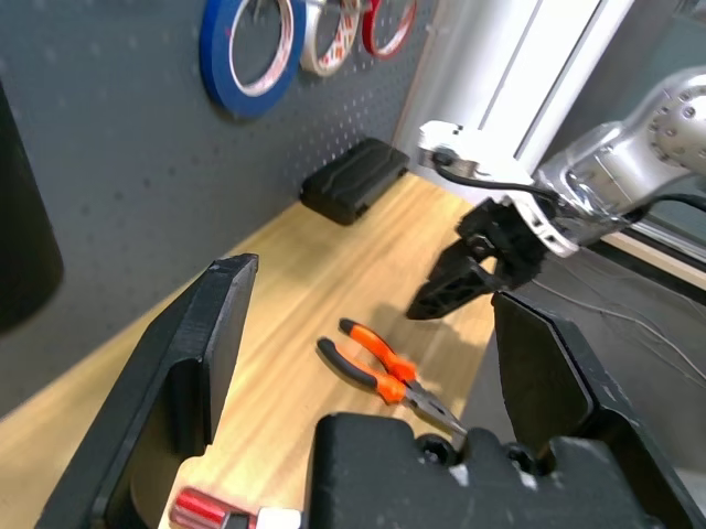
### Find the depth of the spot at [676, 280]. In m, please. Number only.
1.670

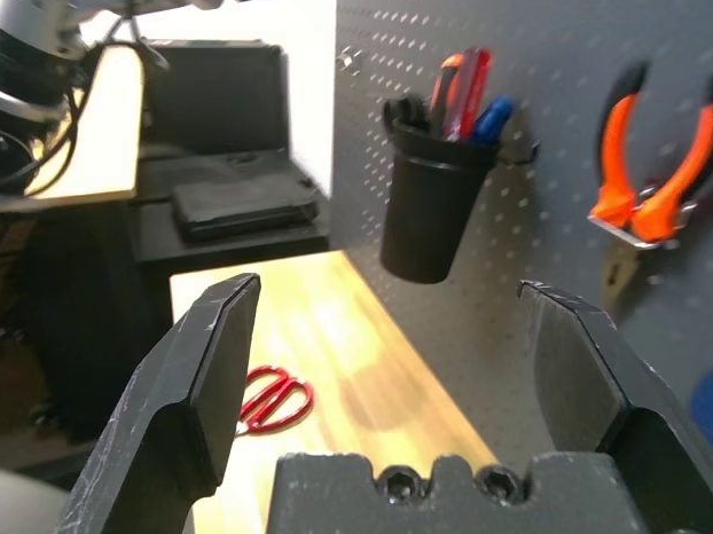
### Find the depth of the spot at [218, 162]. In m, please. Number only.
1.505

